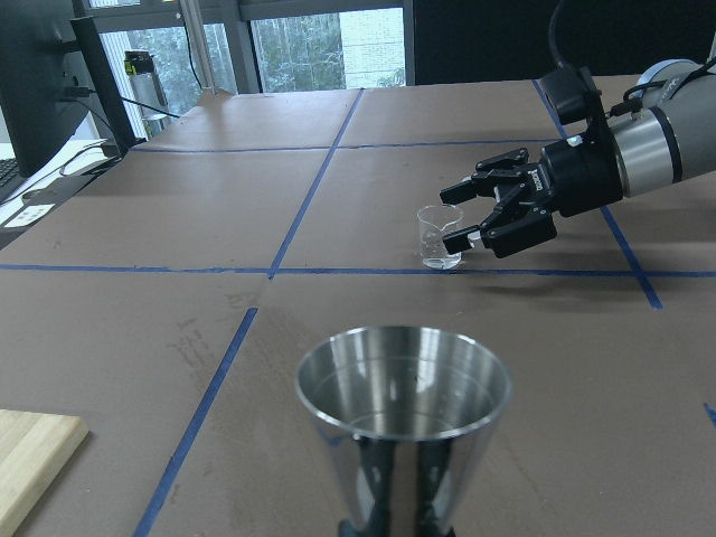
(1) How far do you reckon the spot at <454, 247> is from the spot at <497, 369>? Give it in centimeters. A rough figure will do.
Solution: 30 centimeters
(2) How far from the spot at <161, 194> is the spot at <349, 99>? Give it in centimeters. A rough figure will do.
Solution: 55 centimeters
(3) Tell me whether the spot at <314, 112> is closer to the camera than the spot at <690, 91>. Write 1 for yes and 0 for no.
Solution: 0
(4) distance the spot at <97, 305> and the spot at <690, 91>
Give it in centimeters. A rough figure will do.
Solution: 62 centimeters
